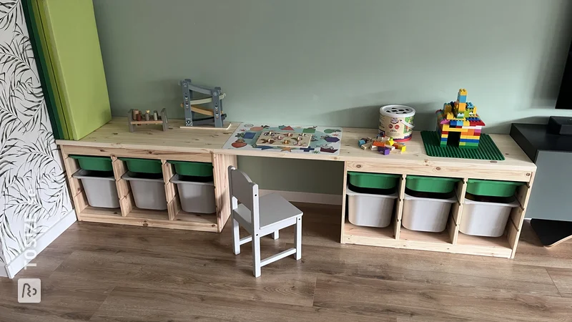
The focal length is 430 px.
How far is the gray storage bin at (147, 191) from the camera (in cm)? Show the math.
Edge pixels: (122, 177), (162, 177)
Real size ≈ 23.8 cm
Apparent size = 162 - 122 = 40 px
Distance from the camera = focal length * real size / apparent size = 430 * 23.8 / 40 = 255.8 cm
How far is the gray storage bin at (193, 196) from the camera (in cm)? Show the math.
Edge pixels: (172, 182), (213, 182)
Real size ≈ 23.8 cm
Apparent size = 213 - 172 = 41 px
Distance from the camera = focal length * real size / apparent size = 430 * 23.8 / 41 = 249.6 cm
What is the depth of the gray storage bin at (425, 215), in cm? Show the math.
Edge pixels: (403, 200), (456, 200)
Real size ≈ 28.4 cm
Apparent size = 456 - 403 = 53 px
Distance from the camera = focal length * real size / apparent size = 430 * 28.4 / 53 = 230.4 cm
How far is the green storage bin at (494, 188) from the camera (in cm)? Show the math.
Edge pixels: (467, 181), (522, 184)
Real size ≈ 27.9 cm
Apparent size = sqrt((522 - 467)^2 + (184 - 181)^2) = 55 px
Distance from the camera = focal length * real size / apparent size = 430 * 27.9 / 55 = 218.1 cm
